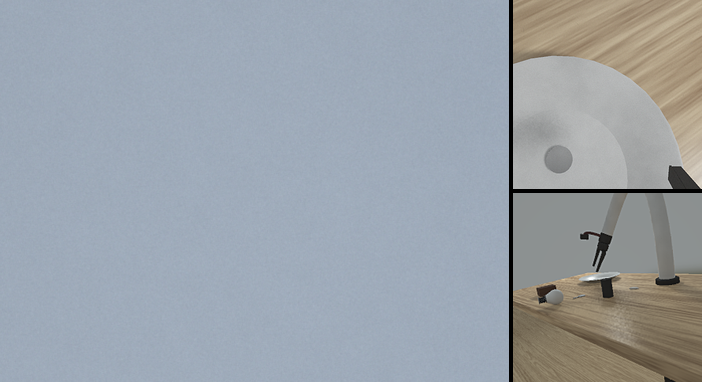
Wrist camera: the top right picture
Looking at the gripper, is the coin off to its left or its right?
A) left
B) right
A

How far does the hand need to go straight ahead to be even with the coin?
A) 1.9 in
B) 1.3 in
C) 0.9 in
A

